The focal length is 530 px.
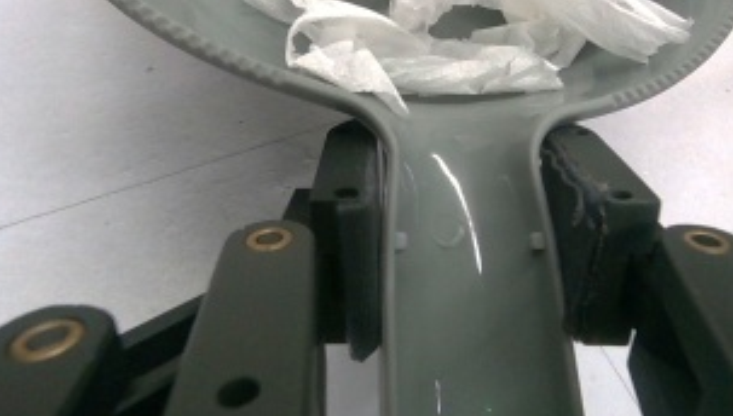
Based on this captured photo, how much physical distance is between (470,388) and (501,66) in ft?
0.21

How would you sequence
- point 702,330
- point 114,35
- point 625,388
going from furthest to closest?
point 114,35, point 625,388, point 702,330

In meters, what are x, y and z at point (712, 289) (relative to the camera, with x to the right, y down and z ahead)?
(0.044, 0.010, 0.062)

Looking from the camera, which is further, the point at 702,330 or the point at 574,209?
the point at 574,209

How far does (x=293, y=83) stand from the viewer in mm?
96

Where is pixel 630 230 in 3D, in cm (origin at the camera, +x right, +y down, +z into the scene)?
(3.9, 0.3, 7.4)

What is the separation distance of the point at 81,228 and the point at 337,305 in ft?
0.32

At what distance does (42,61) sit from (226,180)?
0.218ft

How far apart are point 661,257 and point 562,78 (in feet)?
0.18

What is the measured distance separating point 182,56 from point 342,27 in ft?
0.29

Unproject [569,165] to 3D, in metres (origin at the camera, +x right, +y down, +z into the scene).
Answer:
(0.034, -0.007, 0.086)

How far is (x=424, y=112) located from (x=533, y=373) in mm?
53

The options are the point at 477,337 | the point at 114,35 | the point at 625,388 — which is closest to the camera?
the point at 477,337

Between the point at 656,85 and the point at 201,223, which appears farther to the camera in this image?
the point at 201,223

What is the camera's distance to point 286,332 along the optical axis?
0.198ft

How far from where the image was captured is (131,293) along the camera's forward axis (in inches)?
5.61

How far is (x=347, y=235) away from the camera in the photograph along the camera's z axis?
0.08 metres

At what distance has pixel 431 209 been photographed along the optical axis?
91 mm

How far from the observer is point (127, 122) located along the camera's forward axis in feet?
0.54

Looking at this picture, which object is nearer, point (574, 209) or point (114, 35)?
point (574, 209)

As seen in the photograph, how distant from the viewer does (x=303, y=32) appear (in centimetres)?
11.1

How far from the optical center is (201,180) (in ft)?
0.52

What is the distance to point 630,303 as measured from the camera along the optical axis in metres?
0.08
